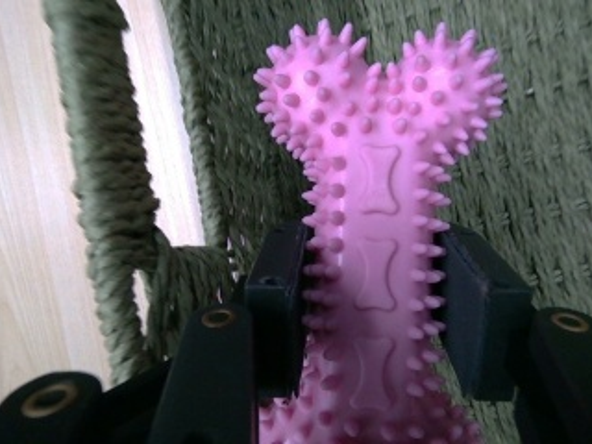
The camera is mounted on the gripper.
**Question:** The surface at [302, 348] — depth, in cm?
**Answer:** 7.7

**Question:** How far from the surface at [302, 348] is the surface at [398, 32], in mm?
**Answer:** 153

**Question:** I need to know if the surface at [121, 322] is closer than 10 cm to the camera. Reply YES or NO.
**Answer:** YES.

